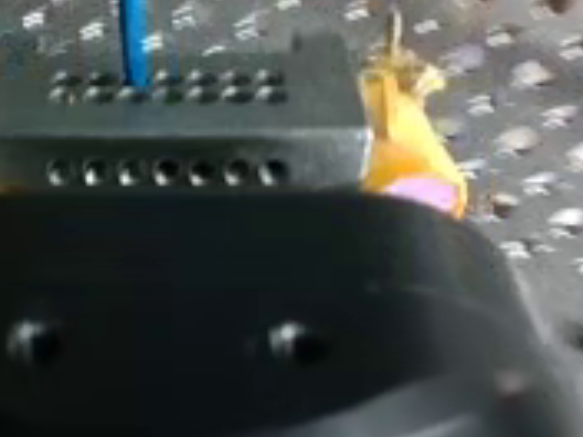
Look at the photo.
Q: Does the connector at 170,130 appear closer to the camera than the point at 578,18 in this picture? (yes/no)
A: yes
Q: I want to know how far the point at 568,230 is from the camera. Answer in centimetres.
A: 31.1 cm
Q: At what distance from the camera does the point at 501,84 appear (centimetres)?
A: 30.1 cm
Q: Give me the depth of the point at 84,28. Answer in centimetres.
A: 31.3 cm
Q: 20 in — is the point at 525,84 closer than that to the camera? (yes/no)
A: yes
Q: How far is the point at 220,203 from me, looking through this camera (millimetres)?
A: 92 mm
